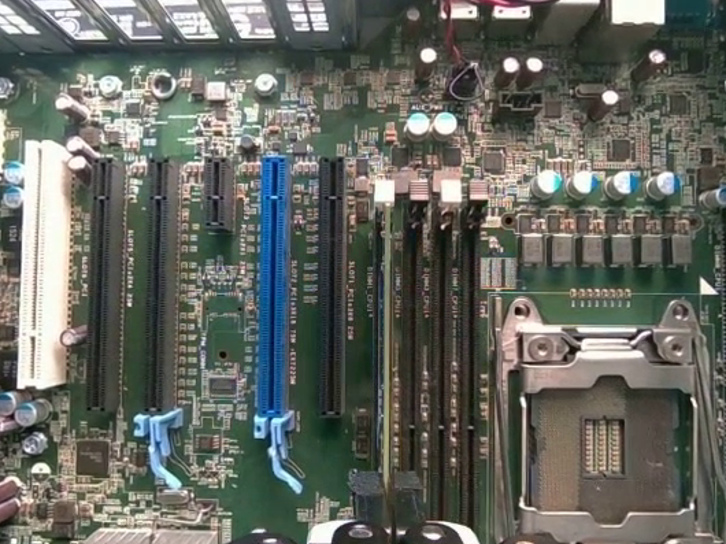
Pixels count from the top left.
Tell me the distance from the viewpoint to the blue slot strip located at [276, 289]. 19.0 centimetres
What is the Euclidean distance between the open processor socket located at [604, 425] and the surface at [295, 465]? 11.1 centimetres
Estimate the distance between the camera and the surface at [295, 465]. 19.3 centimetres
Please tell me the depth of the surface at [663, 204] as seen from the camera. 19.5 centimetres
